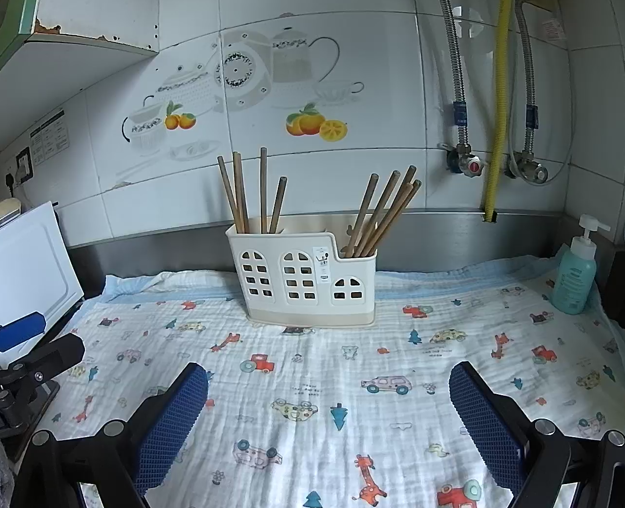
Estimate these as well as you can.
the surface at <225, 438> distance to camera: 0.256 metres.
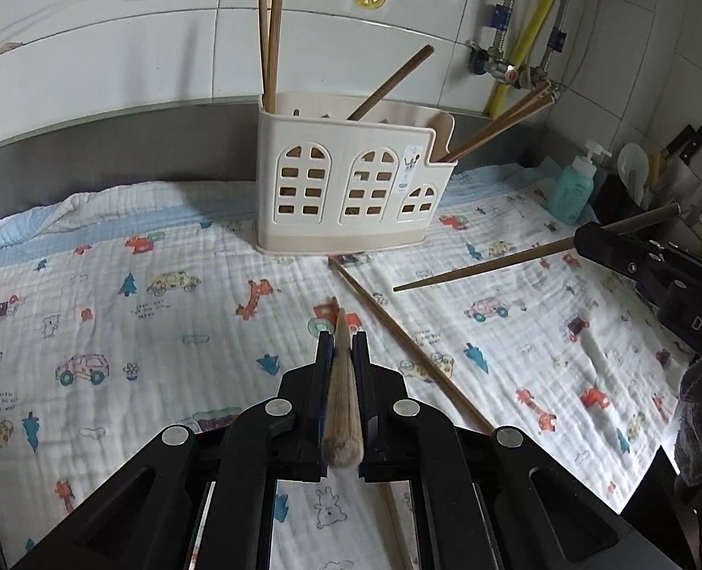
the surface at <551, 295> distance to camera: 0.360 metres.
